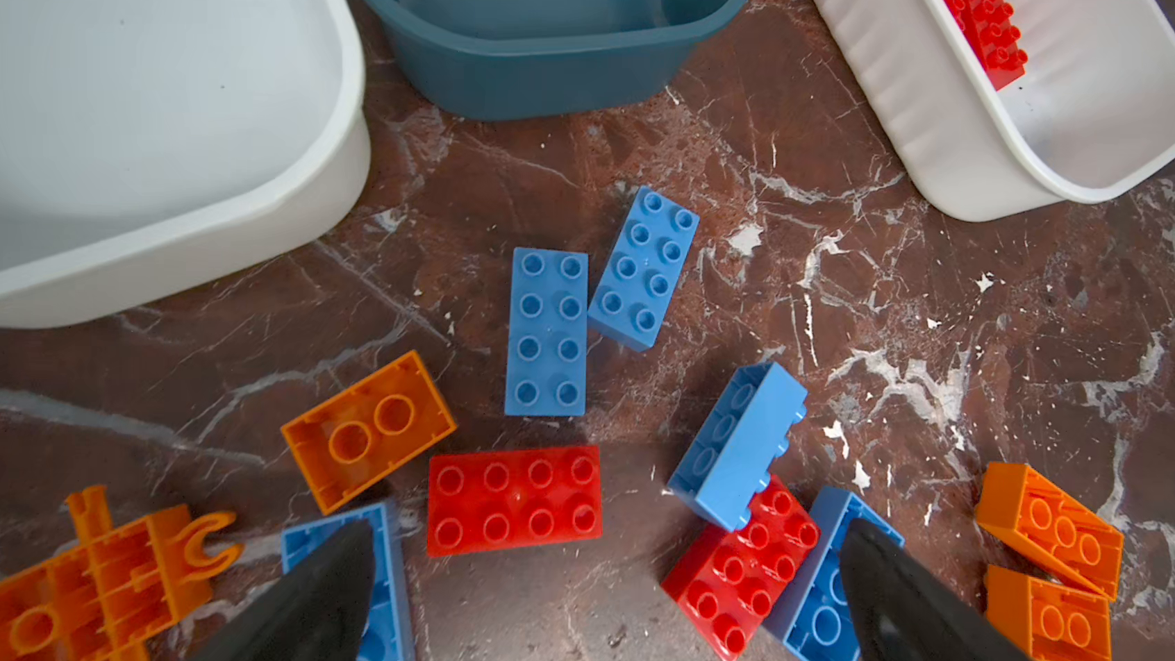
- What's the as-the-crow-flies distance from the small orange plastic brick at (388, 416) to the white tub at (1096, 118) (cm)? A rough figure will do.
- 43cm
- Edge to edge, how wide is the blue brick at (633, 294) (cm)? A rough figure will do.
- 3cm
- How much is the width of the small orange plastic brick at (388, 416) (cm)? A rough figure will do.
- 3cm
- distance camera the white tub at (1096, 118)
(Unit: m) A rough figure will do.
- 0.29m
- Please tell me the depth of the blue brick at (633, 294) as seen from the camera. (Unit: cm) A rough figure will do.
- 20cm
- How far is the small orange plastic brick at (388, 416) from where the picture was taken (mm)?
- 169mm
